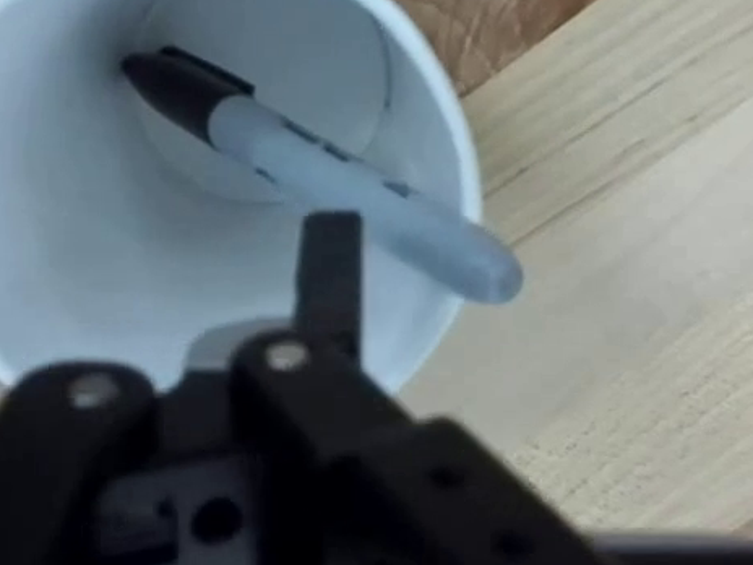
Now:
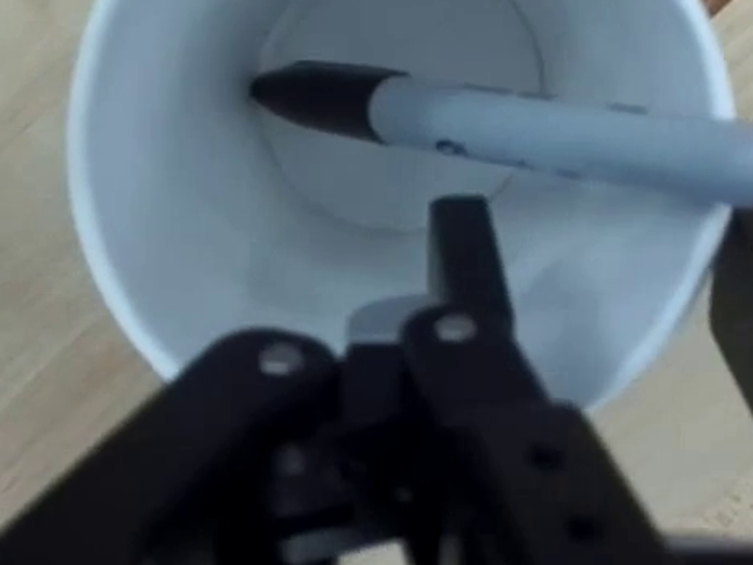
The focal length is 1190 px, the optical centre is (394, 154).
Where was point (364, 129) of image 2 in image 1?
[205, 136]
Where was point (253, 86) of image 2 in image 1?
[124, 64]
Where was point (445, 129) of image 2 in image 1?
[262, 160]
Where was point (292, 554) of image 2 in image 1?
on the gripper
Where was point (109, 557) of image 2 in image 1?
on the gripper
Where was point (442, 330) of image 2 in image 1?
on the gripper
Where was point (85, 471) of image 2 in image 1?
on the gripper
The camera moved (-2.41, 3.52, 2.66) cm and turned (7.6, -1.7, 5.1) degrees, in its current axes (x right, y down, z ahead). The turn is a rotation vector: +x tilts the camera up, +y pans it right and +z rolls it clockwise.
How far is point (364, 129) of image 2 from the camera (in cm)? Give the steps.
In image 1: (205, 136)
Lens distortion: small
Corrected for the turn = (205, 136) rotated by (-7.6, 1.7, -5.1) degrees = (246, 309)
Disparity in y = 309 - 129 = 180 px
Pixels from centre = 309 - 154 = 155 px
Depth = (focal length × move down - pixels from centre × move ahead) / disparity = (1190 × 3.52 - 155 × 2.66) / 180 = (4188.8 - 412.3) / 180 = 3776.5 / 180 = 21.0 cm
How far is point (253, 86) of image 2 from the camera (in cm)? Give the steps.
In image 1: (124, 64)
Lens distortion: small
Corrected for the turn = (124, 64) rotated by (-7.6, 1.7, -5.1) degrees = (161, 245)
Disparity in y = 245 - 86 = 159 px
Pixels from centre = 245 - 154 = 91 px
Depth = (focal length × move down - pixels from centre × move ahead) / disparity = (1190 × 3.52 - 91 × 2.66) / 159 = (4188.8 - 242.06) / 159 = 3946.74 / 159 = 24.8 cm
